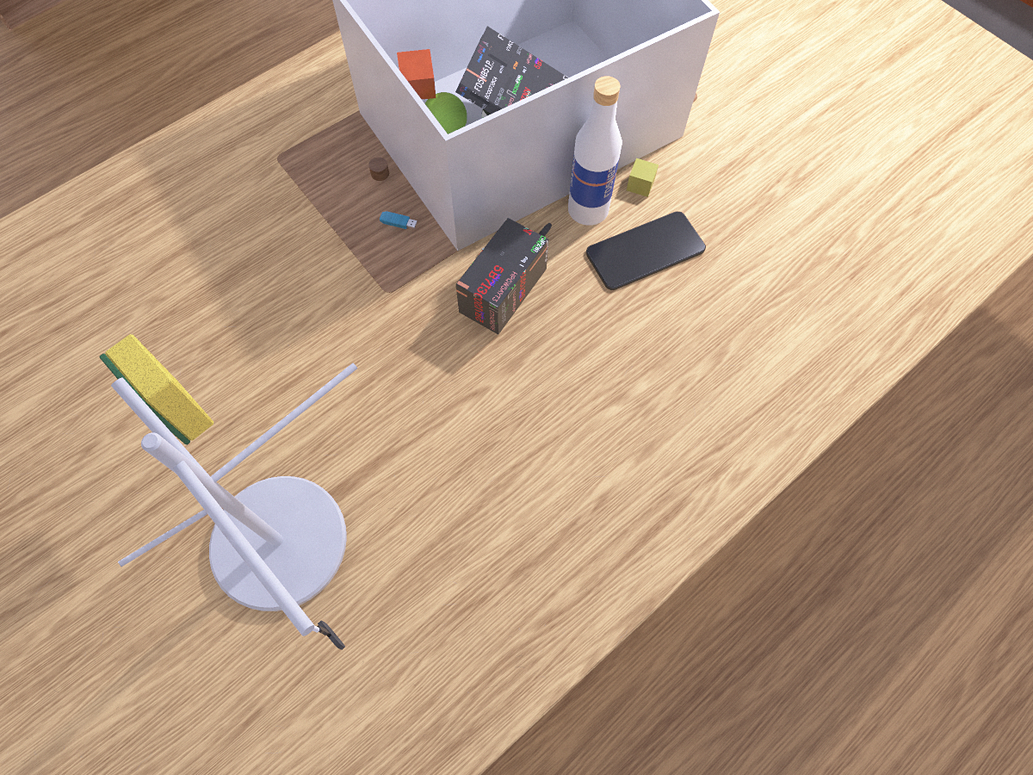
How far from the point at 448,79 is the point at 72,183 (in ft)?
1.913

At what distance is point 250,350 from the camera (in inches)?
39.11

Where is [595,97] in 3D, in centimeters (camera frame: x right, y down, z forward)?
(9.4, -34.5, 89.1)

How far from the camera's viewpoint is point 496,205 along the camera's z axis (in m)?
1.020

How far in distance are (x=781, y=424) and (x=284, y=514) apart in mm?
627

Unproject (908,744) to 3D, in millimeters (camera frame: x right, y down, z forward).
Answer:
(743, 676, 1417)

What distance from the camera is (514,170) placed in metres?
0.979

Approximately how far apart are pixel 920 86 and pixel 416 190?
823 millimetres

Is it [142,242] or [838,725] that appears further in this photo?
[838,725]

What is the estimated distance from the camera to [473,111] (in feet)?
3.809

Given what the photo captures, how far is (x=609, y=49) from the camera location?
3.921 feet

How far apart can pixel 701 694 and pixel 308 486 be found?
94.5cm

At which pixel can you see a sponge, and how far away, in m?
(157, 388), 0.710 m

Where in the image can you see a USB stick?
(397, 220)

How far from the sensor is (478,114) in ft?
3.800

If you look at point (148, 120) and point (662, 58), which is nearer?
point (662, 58)

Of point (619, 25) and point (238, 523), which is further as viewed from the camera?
point (619, 25)

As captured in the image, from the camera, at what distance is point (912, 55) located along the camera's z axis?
122.5 cm

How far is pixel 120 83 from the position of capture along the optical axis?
207.6 centimetres
